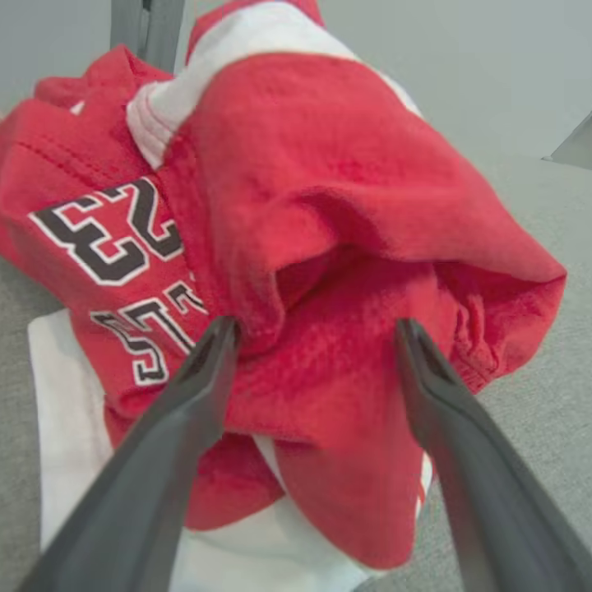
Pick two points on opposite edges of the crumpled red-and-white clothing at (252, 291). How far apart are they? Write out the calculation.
True size: about 15.7 cm
Opposite edges: (40, 480), (435, 130)
Size in the image = sqrt((435 - 40)^2 + (480 - 130)^2) = 528 px
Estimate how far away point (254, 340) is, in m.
0.102
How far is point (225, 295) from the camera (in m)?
0.104
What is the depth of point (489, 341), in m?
0.130
